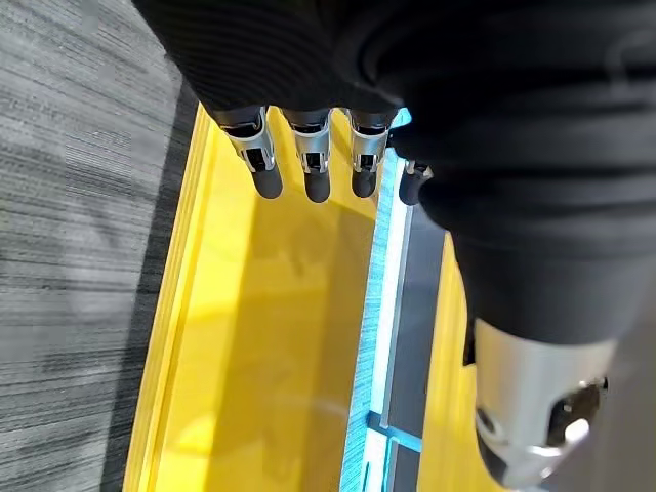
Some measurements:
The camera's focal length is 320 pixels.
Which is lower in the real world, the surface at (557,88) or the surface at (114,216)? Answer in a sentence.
It's the surface at (114,216).
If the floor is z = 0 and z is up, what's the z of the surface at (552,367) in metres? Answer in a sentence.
It's 0.492 metres up.
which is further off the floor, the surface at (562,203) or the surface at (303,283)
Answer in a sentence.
The surface at (562,203) is higher.
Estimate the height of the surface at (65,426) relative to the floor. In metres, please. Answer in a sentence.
Its height is 0.000 metres.
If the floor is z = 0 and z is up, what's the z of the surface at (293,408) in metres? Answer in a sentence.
It's 0.165 metres up.
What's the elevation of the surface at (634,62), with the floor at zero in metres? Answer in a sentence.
It's 0.502 metres up.
